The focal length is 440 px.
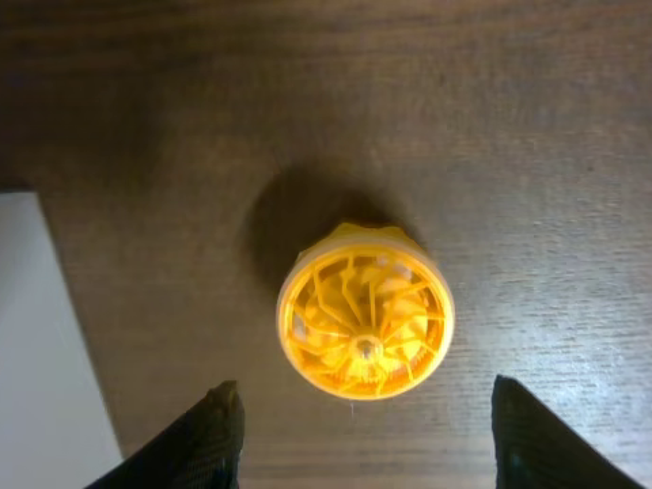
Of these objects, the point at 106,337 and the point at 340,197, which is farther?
the point at 106,337

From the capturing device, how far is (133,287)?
0.508ft

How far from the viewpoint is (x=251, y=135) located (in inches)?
5.39

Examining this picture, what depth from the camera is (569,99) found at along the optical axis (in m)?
0.128

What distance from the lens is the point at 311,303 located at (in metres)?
0.124

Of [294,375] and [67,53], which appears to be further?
[294,375]

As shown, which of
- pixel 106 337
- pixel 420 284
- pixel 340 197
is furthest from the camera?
pixel 106 337

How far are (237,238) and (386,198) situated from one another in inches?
1.99

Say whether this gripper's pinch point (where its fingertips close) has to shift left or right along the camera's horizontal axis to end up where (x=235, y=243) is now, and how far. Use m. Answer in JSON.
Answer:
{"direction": "left", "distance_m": 0.036}

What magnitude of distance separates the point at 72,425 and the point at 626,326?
0.196 metres

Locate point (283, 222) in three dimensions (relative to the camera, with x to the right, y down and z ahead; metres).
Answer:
(-0.014, -0.007, 0.145)

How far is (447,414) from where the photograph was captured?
0.538 feet

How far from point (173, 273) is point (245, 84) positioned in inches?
2.62

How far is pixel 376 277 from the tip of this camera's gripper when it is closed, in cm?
3.7

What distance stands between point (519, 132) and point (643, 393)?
111mm

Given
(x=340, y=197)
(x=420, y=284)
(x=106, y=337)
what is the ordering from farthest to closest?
1. (x=106, y=337)
2. (x=340, y=197)
3. (x=420, y=284)

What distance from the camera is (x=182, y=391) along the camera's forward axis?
16.7cm

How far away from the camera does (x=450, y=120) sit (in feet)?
0.433

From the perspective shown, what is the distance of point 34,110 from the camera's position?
13.9cm

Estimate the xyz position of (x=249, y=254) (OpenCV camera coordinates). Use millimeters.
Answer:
(-25, 3, 149)

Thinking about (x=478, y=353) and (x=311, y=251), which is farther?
(x=478, y=353)

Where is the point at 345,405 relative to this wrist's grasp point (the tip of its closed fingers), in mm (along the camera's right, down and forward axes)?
(1, 26, 70)

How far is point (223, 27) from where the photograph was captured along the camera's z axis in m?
0.128

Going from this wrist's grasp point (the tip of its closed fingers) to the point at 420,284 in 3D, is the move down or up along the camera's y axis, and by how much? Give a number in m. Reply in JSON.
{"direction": "up", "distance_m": 0.023}

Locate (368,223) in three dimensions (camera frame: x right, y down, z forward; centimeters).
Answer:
(1.4, -0.7, 14.3)

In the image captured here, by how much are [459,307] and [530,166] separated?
0.172 feet
